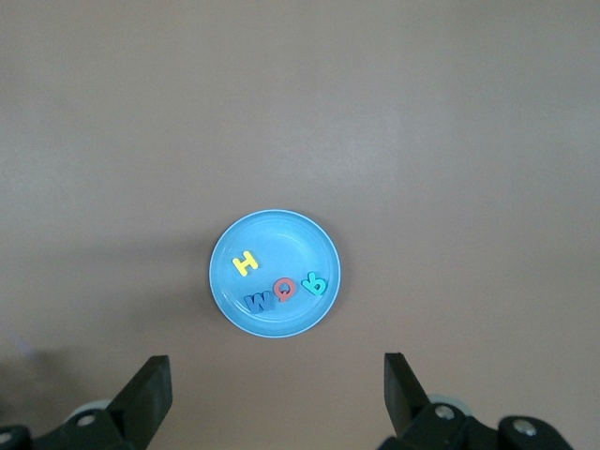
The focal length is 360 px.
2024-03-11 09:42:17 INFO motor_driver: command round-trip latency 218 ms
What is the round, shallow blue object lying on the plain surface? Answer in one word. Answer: Plate
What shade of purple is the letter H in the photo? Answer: The H is yellow, not purple.
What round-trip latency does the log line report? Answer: The log line reports a round-trip latency of 218 ms.
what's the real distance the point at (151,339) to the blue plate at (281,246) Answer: 25.7 cm.
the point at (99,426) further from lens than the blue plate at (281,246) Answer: Nope.
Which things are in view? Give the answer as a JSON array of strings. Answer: ["blue plate", "yellow letter", "blue letter", "red letter", "green letter", "black gripper fingers"]
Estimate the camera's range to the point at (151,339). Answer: 57.3 cm.
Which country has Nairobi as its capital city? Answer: Kenya
